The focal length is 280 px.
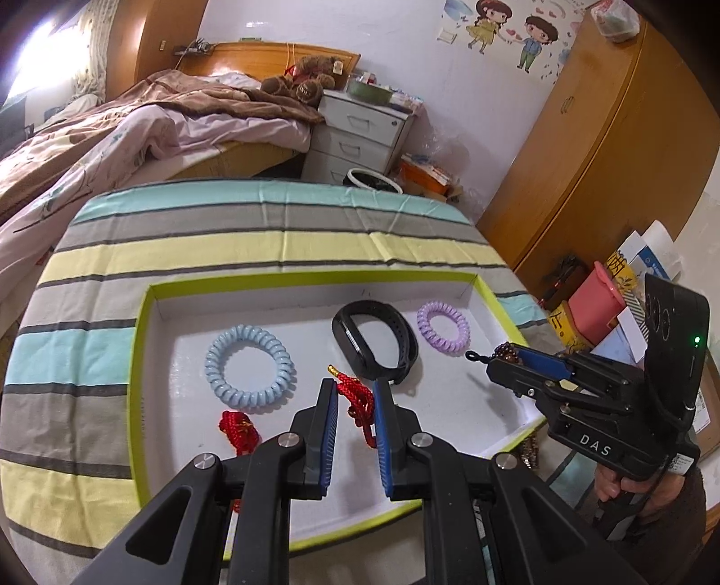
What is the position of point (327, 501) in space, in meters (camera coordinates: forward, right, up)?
(0.123, -0.015, -0.099)

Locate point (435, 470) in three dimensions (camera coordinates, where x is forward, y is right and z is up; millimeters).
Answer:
(66, 22, -43)

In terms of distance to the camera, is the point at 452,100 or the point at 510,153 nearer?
the point at 452,100

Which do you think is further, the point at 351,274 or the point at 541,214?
the point at 541,214

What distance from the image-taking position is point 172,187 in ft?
0.835

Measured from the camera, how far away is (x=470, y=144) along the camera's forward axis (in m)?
1.274

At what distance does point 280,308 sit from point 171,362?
0.086m

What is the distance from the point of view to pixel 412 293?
0.238 meters

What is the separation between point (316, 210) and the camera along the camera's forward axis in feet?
0.991

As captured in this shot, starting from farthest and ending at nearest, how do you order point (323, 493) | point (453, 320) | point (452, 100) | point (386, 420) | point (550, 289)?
point (452, 100) > point (550, 289) > point (453, 320) > point (386, 420) > point (323, 493)

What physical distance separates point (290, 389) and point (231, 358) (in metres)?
0.042

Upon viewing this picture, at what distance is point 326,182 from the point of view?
4.051 feet

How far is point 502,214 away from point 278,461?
1.448 metres

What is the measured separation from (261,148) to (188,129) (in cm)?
32.2

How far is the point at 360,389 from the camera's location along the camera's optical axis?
0.124m

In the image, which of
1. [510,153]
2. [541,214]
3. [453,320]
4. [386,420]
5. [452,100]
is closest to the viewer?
[386,420]

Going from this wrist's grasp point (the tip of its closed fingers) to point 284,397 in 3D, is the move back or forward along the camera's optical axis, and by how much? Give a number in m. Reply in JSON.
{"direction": "forward", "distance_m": 0.024}

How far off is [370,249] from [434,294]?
8.3 cm

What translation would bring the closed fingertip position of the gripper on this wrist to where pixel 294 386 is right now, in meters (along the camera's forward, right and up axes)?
(0.031, -0.037, -0.008)

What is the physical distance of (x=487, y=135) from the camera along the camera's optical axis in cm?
120.3

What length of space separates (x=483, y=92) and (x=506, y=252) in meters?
0.979

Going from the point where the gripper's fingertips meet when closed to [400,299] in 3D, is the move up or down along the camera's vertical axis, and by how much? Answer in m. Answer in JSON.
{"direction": "up", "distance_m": 0.048}

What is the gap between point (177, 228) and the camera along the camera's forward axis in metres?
0.220

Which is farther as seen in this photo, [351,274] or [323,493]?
[351,274]

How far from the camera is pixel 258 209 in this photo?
27.2 cm

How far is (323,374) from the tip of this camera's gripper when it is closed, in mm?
47

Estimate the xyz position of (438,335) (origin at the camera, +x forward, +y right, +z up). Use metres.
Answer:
(0.214, 0.065, -0.017)
